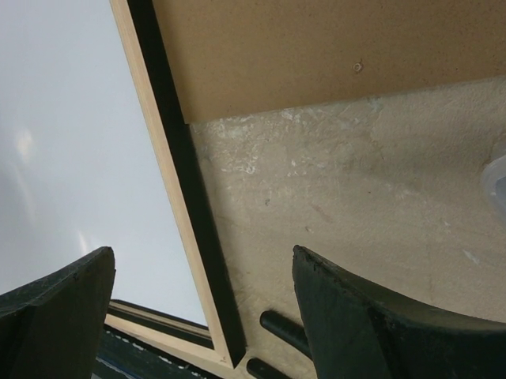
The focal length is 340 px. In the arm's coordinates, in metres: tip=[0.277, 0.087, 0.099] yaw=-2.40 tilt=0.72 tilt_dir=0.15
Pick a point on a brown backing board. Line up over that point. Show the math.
Brown backing board: pixel (263, 55)
Spot straight below the gripper: (284, 189)
Offset right in the picture ≈ -0.019 m
Offset up in the picture ≈ 0.077 m
Picture right, in the arm's axes = (cos(yaw), sin(yaw)) = (cos(-2.40), sin(-2.40)) = (-0.737, -0.675)
Picture up, in the arm's axes = (-sin(yaw), cos(yaw)) = (0.675, -0.737)
Move = offset right * picture right + offset up * picture up = -0.019 * (-0.737, -0.675) + 0.077 * (0.675, -0.737) = (0.066, -0.044) m
Target = tip + move = (0.277, 0.087) + (0.066, -0.044) = (0.343, 0.043) m
Length of the move = sqrt(0.066^2 + (-0.044)^2) = 0.079 m
Lined up already (within 0.02 m)? 0.079 >= 0.02, so no
